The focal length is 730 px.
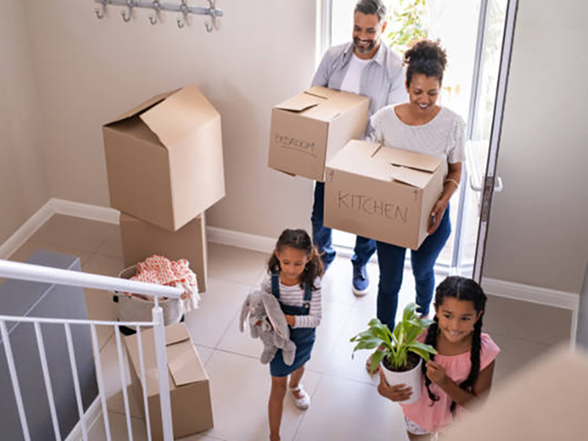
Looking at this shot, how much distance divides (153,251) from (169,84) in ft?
2.73

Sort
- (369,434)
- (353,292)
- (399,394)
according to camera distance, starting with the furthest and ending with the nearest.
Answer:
(353,292), (369,434), (399,394)

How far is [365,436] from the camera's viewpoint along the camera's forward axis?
110 inches

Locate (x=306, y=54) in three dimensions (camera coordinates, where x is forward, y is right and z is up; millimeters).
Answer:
(3340, 55, 758)

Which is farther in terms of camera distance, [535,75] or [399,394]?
[535,75]

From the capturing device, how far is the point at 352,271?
3721 mm

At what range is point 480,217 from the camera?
8.02 feet

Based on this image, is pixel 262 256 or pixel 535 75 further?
pixel 262 256

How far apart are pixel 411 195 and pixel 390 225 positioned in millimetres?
160

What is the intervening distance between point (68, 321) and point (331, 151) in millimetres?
1452

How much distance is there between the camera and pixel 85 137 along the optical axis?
3924mm

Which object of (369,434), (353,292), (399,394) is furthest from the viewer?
(353,292)

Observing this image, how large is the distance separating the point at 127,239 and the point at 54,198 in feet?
3.07

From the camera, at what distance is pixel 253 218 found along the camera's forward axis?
3855 mm

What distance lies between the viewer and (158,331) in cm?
205

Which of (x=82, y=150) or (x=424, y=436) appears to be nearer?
(x=424, y=436)

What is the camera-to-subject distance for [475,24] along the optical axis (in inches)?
124

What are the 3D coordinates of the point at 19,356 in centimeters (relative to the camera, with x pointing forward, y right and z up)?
(230, -87, -43)

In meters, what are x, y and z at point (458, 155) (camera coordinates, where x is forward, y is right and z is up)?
(2.70, 0.61, 0.24)

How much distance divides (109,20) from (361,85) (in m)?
1.33

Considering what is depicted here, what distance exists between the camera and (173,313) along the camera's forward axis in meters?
3.17

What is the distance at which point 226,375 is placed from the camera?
10.2 ft

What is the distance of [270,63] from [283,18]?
22 cm
